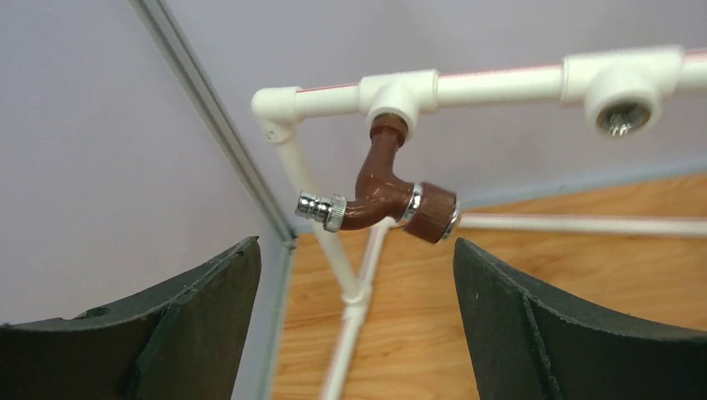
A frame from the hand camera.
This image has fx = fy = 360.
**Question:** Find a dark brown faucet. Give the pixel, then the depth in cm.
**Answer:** (379,187), 22.9 cm

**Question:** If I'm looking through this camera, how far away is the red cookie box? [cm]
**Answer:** Not visible.

